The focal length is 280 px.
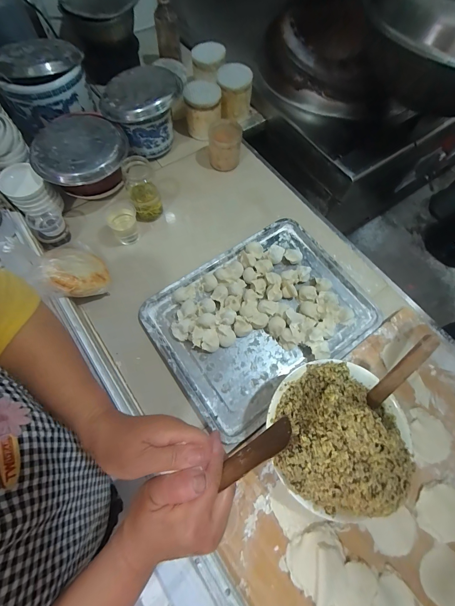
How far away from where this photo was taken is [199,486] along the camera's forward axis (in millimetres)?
233

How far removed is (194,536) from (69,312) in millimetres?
431

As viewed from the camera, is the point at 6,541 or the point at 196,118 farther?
the point at 196,118

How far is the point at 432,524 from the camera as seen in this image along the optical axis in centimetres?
44.3

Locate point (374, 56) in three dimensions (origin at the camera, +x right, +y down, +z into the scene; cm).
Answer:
(36.9, -61.8, 69.1)

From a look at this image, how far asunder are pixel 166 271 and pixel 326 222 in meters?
0.42

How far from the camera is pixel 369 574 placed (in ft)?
1.35

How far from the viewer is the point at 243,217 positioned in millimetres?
687

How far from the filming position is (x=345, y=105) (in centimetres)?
82.0

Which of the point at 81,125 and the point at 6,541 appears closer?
the point at 6,541

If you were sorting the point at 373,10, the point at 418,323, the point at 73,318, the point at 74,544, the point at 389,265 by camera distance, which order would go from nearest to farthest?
the point at 74,544
the point at 73,318
the point at 418,323
the point at 373,10
the point at 389,265

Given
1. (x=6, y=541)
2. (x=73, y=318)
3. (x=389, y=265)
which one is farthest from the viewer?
(x=389, y=265)

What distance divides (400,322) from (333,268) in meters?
0.18

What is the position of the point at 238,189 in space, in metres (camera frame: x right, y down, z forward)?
(0.029, -0.292, 0.710)

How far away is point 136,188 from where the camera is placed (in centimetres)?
60.7

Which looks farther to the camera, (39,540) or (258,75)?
(258,75)

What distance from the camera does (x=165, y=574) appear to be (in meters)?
0.40

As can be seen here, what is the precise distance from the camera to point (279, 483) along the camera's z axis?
45.5cm

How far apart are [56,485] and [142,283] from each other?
1.392 feet

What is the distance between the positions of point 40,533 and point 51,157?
2.054ft

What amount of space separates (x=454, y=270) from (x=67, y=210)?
189.3cm

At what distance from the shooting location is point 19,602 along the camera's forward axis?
0.21 metres

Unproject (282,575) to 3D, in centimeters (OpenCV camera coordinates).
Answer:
(8.2, 40.7, 41.1)
